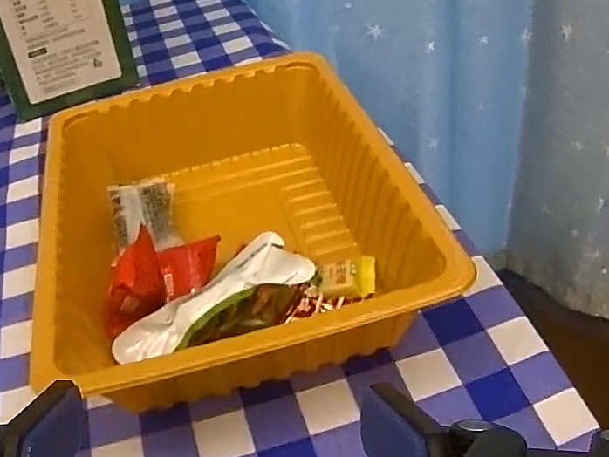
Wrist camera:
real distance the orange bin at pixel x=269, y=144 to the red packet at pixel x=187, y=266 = 16.8 centimetres
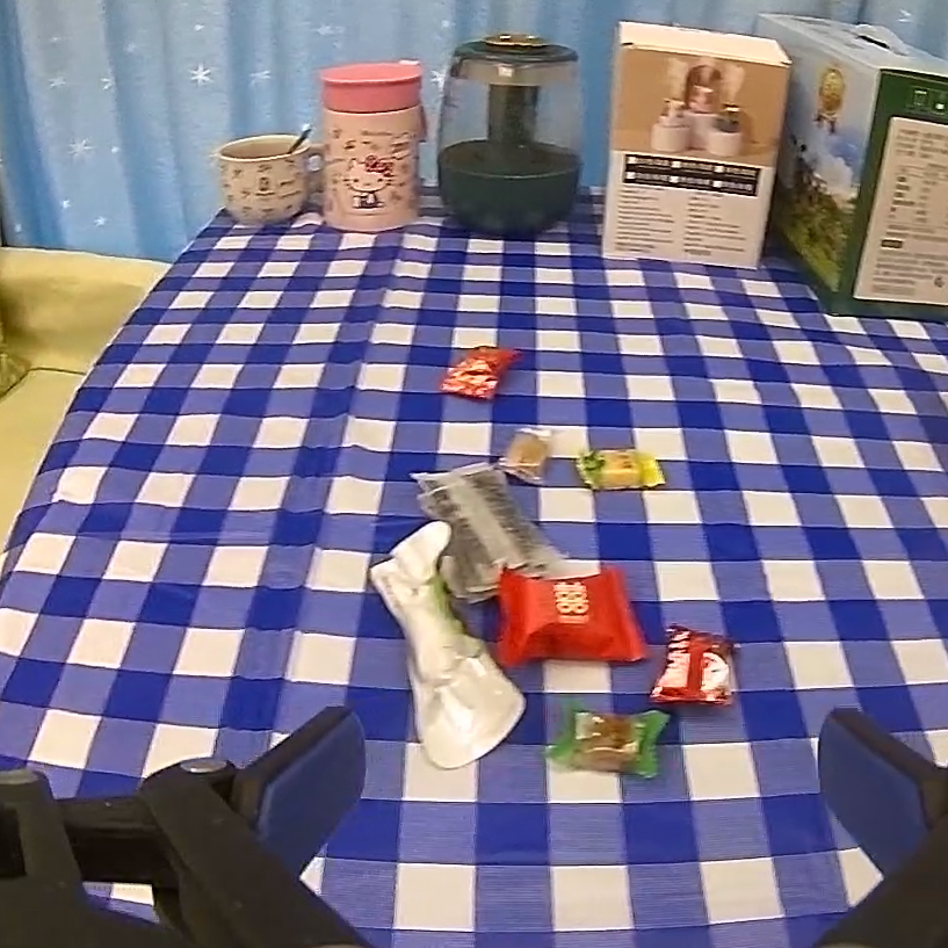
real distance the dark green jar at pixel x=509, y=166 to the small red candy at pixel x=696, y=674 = 49.7 centimetres
